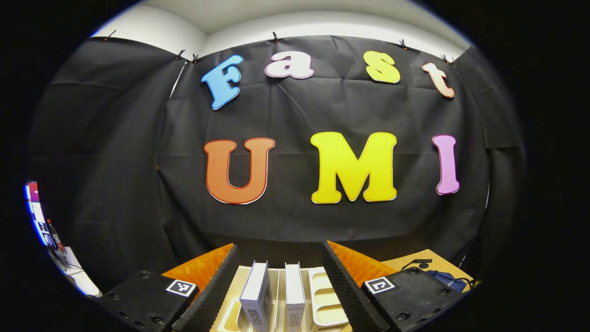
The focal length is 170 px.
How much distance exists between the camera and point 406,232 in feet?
1.65

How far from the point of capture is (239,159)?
56.1 centimetres

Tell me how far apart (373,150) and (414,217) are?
1.116 ft

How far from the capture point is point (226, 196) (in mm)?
556

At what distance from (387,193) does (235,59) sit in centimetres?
90.1

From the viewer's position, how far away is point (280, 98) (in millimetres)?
567

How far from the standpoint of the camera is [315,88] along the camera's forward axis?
0.56 m

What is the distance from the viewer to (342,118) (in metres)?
0.56

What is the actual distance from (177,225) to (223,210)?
10.32 inches

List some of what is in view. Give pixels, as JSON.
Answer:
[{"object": "cream bookshelf", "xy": [327, 305]}]

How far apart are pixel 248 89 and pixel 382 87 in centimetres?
54.4

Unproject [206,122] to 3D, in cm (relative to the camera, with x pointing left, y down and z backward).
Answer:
(34.0, -19.7, -56.9)

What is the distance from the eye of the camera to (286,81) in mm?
568

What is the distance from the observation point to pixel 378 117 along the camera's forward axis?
0.56 meters

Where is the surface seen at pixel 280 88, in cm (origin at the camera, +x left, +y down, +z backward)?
(4.8, -33.5, -56.8)
